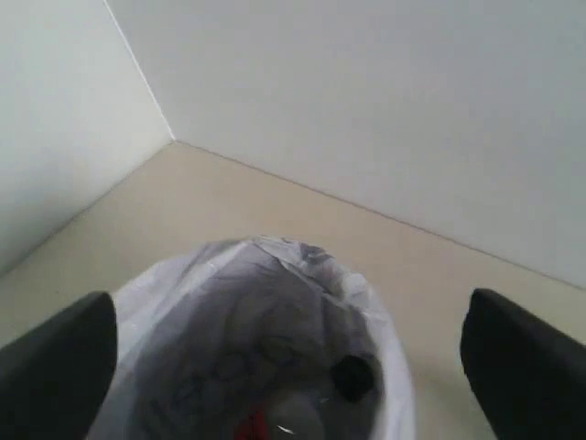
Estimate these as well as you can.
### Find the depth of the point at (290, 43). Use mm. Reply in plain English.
I'd estimate 526 mm.

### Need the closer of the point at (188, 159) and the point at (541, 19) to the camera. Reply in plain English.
It looks like the point at (541, 19) is nearer.

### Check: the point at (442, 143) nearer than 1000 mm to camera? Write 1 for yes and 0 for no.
1

